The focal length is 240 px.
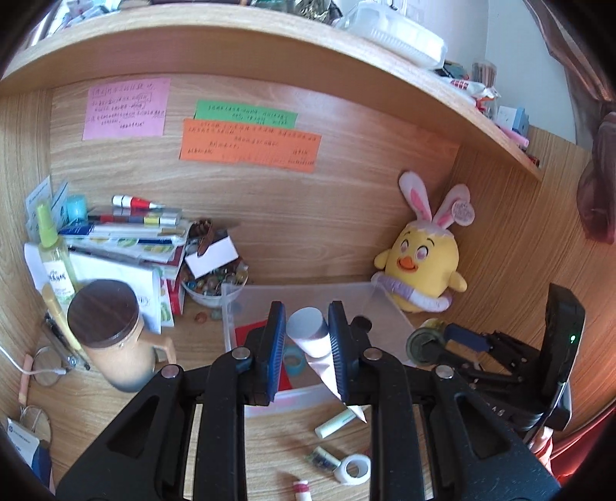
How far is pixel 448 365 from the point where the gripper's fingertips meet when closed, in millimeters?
143

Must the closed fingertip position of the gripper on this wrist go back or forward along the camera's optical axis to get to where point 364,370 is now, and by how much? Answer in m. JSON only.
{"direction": "back", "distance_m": 0.057}

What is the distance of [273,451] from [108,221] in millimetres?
359

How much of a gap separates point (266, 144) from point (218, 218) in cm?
14.0

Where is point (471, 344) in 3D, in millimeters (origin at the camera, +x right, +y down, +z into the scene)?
(179, 105, 198)

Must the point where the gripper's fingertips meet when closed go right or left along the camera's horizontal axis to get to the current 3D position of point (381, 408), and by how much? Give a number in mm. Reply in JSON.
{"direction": "right", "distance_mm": 20}

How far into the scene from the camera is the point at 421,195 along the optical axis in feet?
1.36

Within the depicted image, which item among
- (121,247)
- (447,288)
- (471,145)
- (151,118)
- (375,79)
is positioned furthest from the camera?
(447,288)

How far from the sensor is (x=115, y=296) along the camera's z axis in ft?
0.60

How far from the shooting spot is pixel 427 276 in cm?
38.4

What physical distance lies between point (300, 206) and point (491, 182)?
38.0 cm

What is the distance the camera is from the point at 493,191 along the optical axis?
0.34m

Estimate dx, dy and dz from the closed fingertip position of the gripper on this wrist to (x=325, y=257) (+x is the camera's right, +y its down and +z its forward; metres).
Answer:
(0.036, -0.019, 0.344)

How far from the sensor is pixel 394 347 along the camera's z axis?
13.24 inches

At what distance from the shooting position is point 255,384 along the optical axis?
68mm

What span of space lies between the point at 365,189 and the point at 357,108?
0.497ft

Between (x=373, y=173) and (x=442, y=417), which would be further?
(x=373, y=173)

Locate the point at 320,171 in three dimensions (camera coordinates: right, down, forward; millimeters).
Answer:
(20, -127, 375)

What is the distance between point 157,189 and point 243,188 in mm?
141

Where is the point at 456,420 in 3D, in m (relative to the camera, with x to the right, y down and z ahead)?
(0.041, 0.047, 0.042)

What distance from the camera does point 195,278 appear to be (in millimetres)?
314

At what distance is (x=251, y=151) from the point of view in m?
0.32

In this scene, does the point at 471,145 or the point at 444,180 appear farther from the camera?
the point at 444,180

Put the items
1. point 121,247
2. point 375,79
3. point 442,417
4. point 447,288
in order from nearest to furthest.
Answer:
point 442,417 → point 375,79 → point 121,247 → point 447,288

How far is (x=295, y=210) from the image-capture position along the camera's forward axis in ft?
1.31

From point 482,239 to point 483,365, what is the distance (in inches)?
10.20

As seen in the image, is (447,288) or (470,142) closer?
(470,142)
